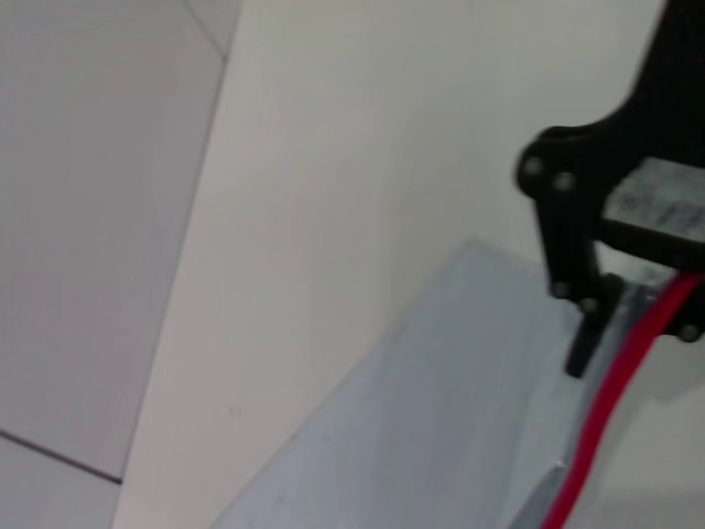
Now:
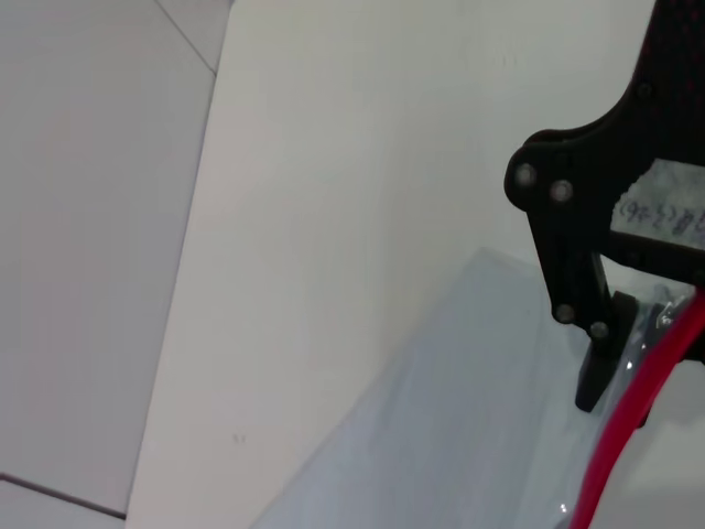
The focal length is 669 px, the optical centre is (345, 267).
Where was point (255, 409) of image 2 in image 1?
[251, 383]
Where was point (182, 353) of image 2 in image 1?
[182, 328]
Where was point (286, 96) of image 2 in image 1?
[294, 85]
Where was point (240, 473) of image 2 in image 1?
[235, 443]
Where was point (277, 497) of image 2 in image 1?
[269, 467]
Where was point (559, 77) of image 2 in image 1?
[557, 80]
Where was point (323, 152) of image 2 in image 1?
[327, 141]
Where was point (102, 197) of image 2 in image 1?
[113, 174]
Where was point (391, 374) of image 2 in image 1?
[383, 355]
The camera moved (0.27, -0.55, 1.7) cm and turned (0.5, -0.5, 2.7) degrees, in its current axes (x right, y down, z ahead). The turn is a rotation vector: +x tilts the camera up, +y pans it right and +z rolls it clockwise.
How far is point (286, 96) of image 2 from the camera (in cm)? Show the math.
In image 1: (294, 85)
Lens distortion: small
Without the rotation = (294, 85) rotated by (-0.5, 0.5, -2.7) degrees = (292, 94)
Shift in x = 292 - 286 = 6 px, too small to triangulate
Estimated depth ~ 48.9 cm
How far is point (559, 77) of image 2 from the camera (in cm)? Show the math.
In image 1: (557, 80)
Lens distortion: small
Without the rotation = (557, 80) rotated by (-0.5, 0.5, -2.7) degrees = (554, 76)
Shift in x = 554 - 559 = -5 px, too small to triangulate
Estimated depth ~ 37.5 cm
